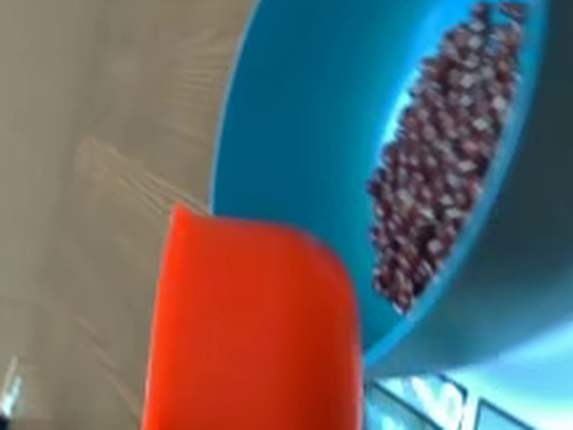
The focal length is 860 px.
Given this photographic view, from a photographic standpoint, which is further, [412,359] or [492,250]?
[412,359]

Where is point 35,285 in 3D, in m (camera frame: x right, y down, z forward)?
(-0.321, 0.090, 1.064)

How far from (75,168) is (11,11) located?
19.5 cm

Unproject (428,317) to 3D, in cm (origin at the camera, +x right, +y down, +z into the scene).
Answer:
(3.1, 2.3, 20.2)

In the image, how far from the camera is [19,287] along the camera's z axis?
3.471ft

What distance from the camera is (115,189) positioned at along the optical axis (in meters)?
0.83

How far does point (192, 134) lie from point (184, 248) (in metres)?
0.55

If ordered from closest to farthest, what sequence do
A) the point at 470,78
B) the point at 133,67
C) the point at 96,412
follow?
the point at 470,78, the point at 96,412, the point at 133,67

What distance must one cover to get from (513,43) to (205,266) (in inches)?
7.52

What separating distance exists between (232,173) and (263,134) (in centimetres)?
2.0

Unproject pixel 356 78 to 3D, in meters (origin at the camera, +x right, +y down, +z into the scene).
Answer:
(0.025, -0.051, 0.335)

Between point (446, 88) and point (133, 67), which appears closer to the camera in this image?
point (446, 88)

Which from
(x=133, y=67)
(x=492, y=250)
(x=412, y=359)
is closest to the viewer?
(x=492, y=250)

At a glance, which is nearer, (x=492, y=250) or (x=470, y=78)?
(x=492, y=250)

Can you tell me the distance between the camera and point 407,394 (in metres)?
0.33

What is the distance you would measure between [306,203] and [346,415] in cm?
21.2

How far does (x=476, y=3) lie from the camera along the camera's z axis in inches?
12.12

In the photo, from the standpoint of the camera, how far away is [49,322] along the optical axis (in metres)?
0.98

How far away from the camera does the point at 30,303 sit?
3.500 ft

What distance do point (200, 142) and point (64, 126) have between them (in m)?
0.43

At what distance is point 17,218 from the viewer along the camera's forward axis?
40.78 inches

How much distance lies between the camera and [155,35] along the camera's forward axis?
0.83 metres

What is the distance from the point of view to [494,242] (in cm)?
19.5
